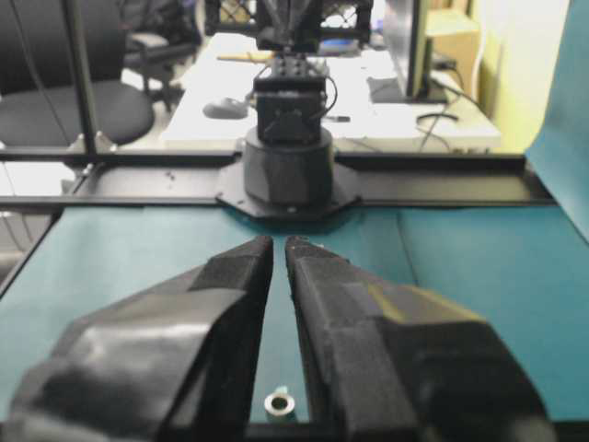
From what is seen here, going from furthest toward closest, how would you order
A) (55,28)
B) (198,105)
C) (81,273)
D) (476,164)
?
(55,28), (198,105), (476,164), (81,273)

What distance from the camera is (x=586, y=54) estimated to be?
2.071ft

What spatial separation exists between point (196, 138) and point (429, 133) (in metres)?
0.39

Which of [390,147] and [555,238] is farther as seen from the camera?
[390,147]

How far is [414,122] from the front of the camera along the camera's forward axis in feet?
3.44

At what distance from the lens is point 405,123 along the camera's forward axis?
103.8cm

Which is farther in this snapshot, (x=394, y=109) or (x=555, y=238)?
(x=394, y=109)

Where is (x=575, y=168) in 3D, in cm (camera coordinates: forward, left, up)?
(68.2, -32.5, 6.9)

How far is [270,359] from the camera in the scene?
48.7cm

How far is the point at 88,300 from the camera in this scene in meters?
0.55

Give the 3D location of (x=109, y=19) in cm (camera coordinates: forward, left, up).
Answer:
(162.4, 49.1, 57.0)

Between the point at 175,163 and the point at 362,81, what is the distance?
574mm

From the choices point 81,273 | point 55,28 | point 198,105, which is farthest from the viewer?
point 55,28

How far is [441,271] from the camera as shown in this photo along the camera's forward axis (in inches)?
23.57

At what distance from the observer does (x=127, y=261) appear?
60.7 cm

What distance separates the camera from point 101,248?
24.76 inches

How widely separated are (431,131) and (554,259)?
1.412 ft

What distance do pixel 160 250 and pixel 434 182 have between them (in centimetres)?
36.7

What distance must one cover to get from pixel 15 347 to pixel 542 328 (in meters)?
0.45

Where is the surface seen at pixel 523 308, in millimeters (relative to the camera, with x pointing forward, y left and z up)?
(547, -213, -73)

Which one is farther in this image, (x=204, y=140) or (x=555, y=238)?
(x=204, y=140)

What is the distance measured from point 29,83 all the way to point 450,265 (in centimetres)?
144.9

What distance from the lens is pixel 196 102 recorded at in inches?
44.99
